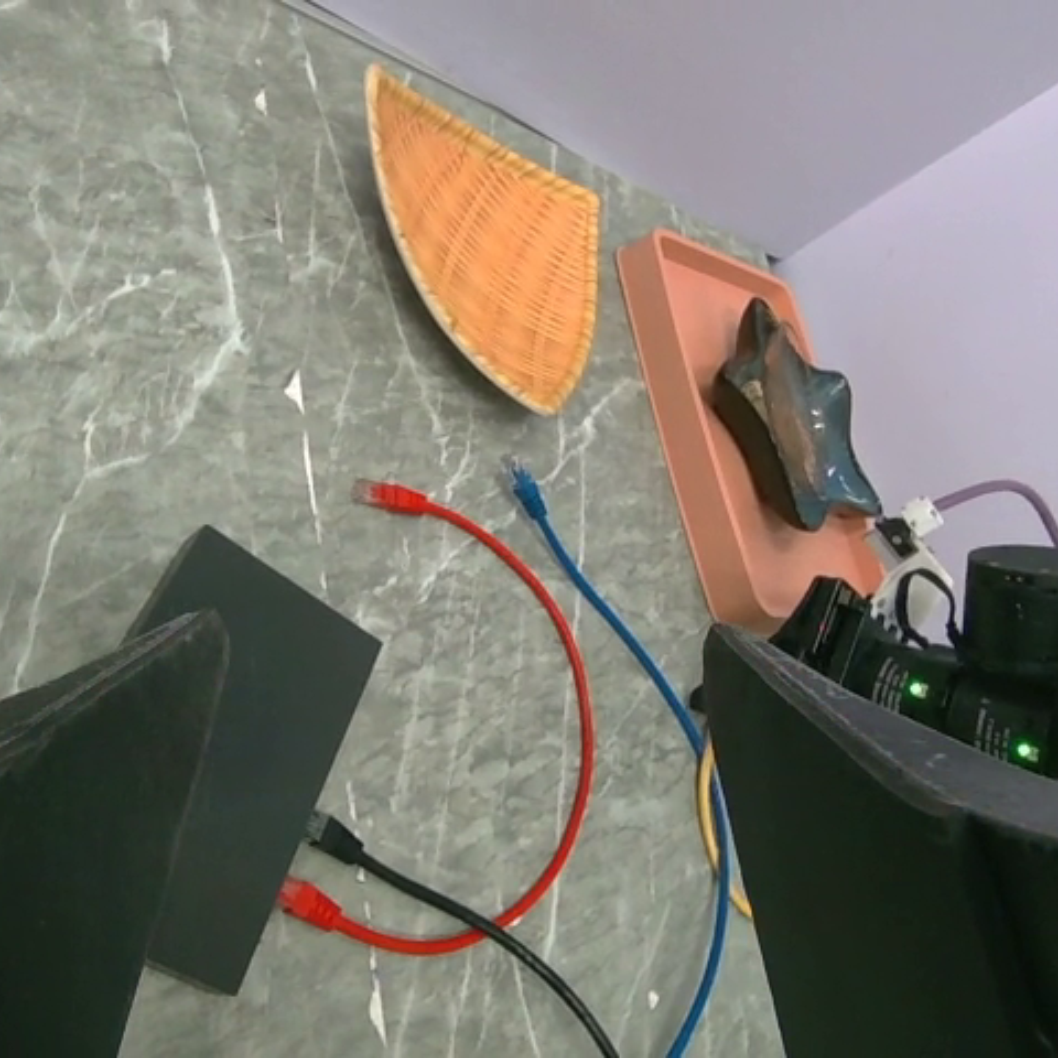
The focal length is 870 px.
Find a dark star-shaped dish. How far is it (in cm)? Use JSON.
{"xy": [787, 408], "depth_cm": 70.0}
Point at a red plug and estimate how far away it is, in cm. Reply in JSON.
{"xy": [303, 898], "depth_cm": 35.2}
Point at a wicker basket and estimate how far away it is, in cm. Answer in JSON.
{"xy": [492, 230], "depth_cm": 60.3}
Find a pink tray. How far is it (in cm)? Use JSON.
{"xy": [688, 292], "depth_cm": 74.7}
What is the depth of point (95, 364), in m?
0.390
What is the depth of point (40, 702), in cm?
10.2
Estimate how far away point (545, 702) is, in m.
0.497
